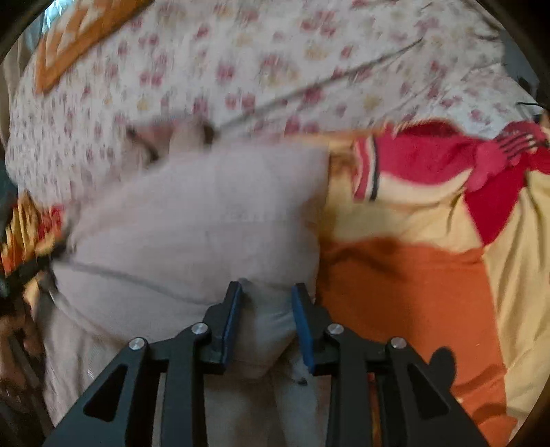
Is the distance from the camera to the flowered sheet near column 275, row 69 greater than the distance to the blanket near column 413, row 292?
Yep
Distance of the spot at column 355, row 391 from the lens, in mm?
Depth: 45 mm.
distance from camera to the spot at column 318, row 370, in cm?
About 6.4 cm.
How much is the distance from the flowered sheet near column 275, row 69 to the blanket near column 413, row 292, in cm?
Approximately 28.5 cm.
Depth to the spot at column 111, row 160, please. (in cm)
The spot at column 111, row 160 sits about 28.5 cm away.
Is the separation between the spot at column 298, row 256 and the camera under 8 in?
Yep
